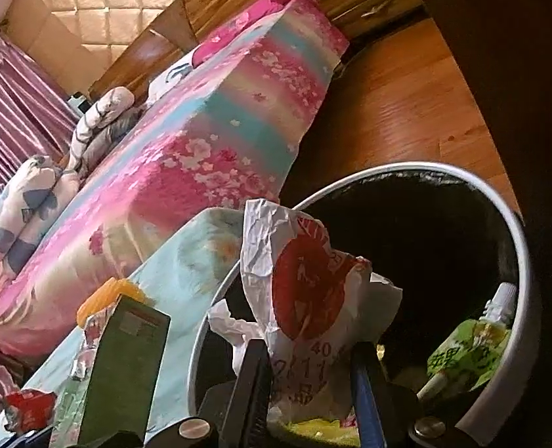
The camera is separated from point (14, 3) by 8 feet.
Measured from the camera, the farther of point (33, 104) and point (168, 407) is point (33, 104).
Along the optical axis, point (142, 80) is offset behind point (212, 260) by 8 feet.
From the lens, point (379, 132) is about 4 feet away.
The estimated depth of point (419, 24) from the camera is 6 feet.
